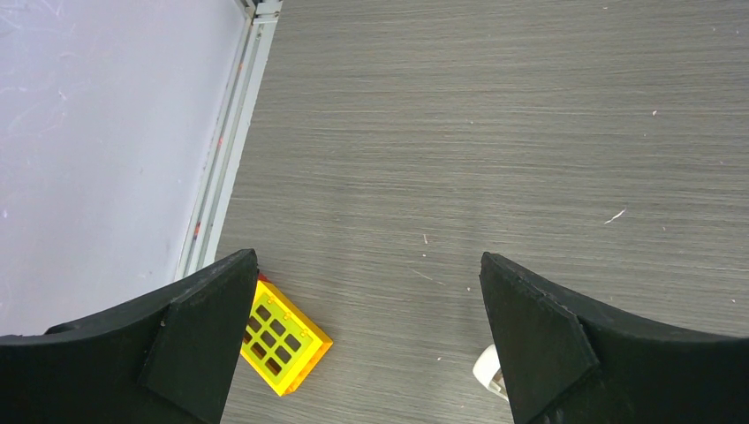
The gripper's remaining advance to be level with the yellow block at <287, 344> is 0.057 m.
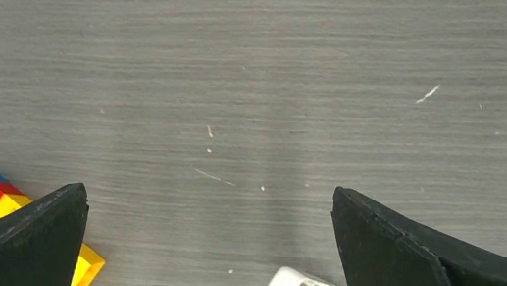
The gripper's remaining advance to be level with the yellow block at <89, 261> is 0.061 m.
